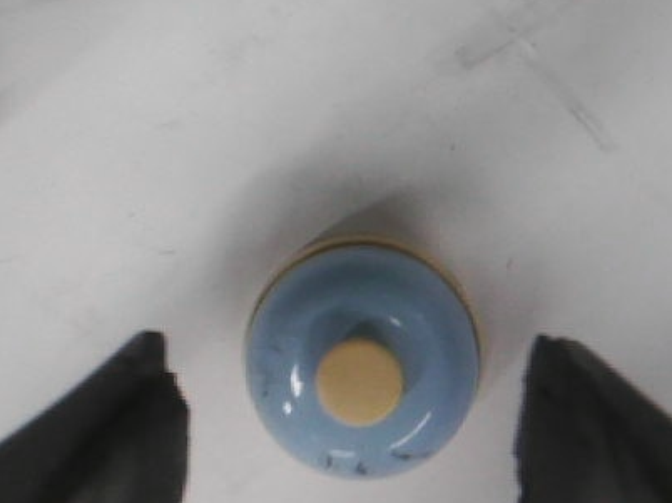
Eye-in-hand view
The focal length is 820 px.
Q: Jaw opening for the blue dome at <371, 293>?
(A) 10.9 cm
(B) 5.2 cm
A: (B) 5.2 cm
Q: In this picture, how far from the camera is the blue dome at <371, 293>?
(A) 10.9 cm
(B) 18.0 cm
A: (B) 18.0 cm
